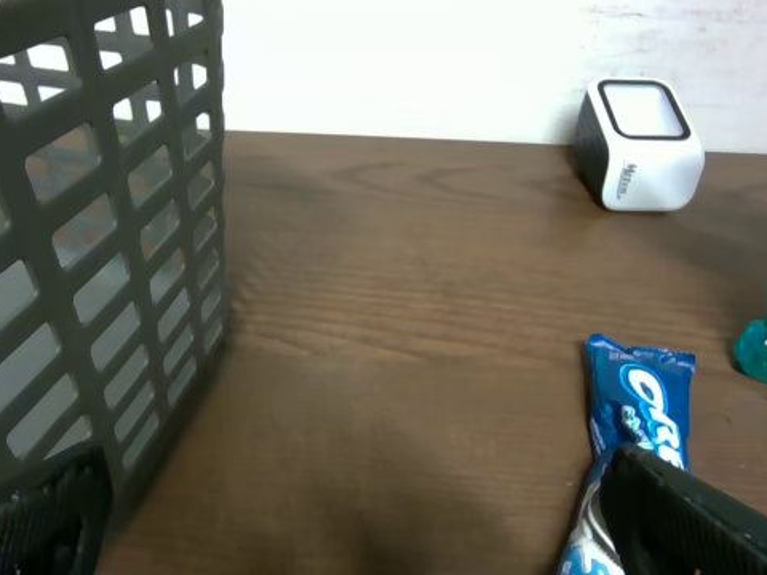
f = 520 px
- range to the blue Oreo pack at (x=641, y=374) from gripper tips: 26.2 cm.
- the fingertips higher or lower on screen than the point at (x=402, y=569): Higher.
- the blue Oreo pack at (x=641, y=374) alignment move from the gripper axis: 16.7 cm right, 10.3 cm down.
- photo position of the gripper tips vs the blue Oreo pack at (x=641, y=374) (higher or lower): Lower.
